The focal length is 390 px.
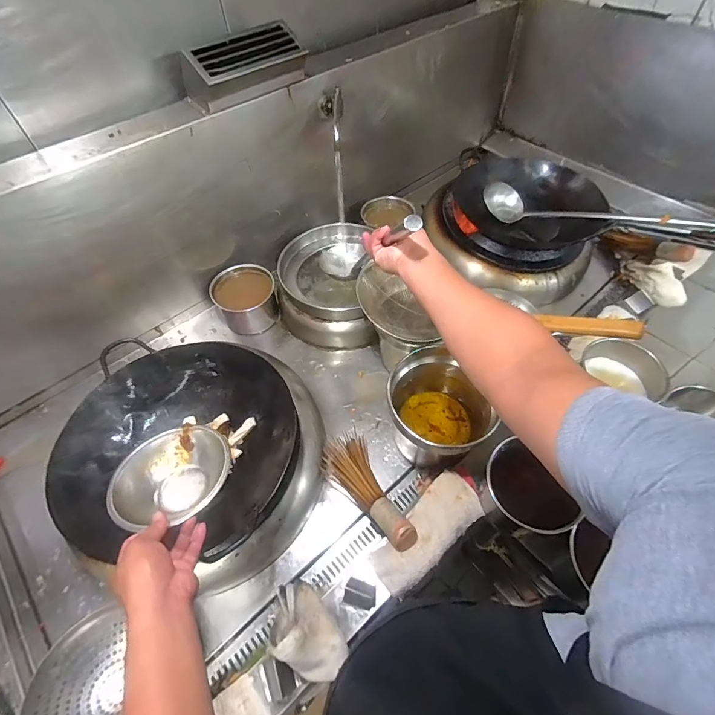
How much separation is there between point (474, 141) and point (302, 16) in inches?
35.25

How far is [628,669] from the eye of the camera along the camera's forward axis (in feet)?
0.66

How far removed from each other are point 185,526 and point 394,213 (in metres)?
1.11

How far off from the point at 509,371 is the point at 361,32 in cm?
123.9

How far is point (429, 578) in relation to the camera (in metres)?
0.91

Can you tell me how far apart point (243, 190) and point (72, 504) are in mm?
807

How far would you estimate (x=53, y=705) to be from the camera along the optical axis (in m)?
0.65

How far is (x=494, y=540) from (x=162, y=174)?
1.23 m

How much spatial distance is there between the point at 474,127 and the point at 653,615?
1.86 m

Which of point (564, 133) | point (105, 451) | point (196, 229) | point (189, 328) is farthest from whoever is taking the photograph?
point (564, 133)

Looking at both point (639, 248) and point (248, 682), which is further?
point (639, 248)

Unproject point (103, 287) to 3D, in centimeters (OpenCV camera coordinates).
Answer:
(-64.7, -17.8, 102.1)

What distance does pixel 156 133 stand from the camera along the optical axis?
33.31 inches

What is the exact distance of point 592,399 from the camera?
1.060ft

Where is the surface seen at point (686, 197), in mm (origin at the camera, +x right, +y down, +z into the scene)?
(1090, -529, 1272)

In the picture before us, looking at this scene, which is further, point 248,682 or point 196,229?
point 196,229

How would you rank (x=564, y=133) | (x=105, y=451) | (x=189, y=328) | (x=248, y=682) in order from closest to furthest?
(x=248, y=682), (x=105, y=451), (x=189, y=328), (x=564, y=133)

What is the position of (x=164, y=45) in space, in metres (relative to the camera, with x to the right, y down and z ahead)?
(-0.426, -0.691, 0.872)

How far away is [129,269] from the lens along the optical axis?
1.04 metres

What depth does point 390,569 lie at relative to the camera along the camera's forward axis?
72.9cm

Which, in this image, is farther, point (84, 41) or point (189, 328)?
point (189, 328)

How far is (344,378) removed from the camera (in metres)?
1.06

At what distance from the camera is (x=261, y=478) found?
2.640 feet
